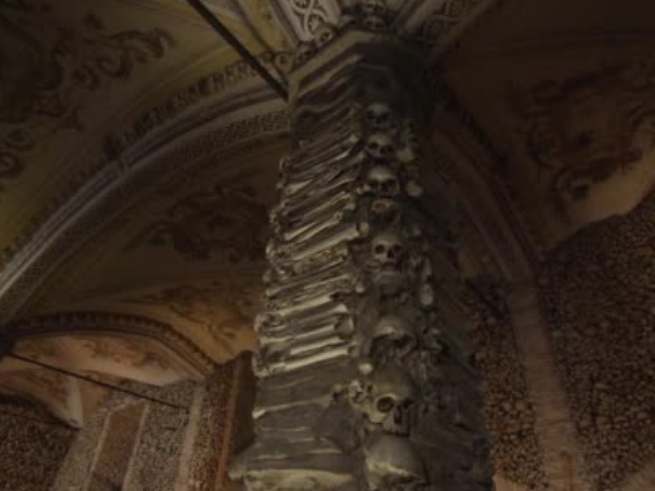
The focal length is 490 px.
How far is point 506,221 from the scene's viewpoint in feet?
12.1

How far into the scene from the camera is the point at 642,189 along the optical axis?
3470mm

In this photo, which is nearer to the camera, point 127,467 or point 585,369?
point 585,369

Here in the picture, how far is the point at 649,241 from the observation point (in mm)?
3250

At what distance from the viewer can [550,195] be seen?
3.74 m

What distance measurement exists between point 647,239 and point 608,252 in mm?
264

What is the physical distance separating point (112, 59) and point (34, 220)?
6.12 ft

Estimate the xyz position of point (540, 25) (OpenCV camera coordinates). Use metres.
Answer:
(1.11, -1.15, 2.54)

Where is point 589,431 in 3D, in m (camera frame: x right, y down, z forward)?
(1.59, 1.13, 2.93)

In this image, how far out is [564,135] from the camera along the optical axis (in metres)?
3.38

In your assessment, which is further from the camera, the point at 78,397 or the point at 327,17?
the point at 78,397

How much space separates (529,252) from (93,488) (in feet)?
23.9

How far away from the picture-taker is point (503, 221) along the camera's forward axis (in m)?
3.68

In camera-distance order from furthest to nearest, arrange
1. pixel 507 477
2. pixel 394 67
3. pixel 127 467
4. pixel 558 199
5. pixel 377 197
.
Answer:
pixel 127 467
pixel 558 199
pixel 507 477
pixel 394 67
pixel 377 197

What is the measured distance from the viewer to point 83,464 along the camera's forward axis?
318 inches

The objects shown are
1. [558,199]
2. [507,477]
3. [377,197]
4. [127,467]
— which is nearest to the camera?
[377,197]

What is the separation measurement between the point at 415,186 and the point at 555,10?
1722mm

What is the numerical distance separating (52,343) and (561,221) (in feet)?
22.6

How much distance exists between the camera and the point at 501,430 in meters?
3.29

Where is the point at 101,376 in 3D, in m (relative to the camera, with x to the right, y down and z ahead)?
(-3.71, 2.16, 8.24)

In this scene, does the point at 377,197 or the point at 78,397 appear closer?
the point at 377,197

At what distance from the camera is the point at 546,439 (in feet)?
9.94

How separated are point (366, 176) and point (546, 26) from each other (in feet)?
5.84
